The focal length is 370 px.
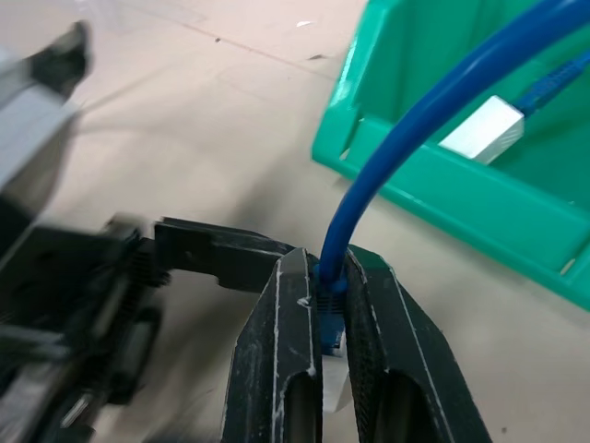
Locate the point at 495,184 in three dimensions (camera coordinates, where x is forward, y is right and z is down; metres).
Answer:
(0.119, 0.067, -0.012)

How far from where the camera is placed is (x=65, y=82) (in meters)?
0.09

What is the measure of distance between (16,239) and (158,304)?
0.06m

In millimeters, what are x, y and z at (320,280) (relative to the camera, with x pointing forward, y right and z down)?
(84, 7, 14)

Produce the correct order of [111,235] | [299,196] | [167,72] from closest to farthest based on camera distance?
[111,235] < [299,196] < [167,72]

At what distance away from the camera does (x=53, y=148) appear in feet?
0.26

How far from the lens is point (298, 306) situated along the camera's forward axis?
6.8 centimetres

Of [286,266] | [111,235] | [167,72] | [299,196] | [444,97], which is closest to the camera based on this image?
[444,97]

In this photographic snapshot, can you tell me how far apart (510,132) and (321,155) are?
8.0 cm

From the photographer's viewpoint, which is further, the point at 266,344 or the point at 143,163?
the point at 143,163

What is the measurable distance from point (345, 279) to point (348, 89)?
82 mm

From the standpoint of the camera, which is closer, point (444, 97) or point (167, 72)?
point (444, 97)

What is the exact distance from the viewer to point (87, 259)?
104 millimetres

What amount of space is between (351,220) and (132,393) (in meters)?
0.10

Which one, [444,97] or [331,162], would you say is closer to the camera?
[444,97]

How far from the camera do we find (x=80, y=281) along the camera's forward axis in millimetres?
100

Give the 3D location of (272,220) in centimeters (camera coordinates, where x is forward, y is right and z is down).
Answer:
(16.0, -0.8, -0.1)

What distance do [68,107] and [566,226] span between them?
142mm

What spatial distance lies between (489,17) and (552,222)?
13.0 centimetres

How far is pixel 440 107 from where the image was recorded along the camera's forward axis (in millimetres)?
58

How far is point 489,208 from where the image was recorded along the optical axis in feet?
0.40

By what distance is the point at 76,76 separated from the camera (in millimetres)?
97

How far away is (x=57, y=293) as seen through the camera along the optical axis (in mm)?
95
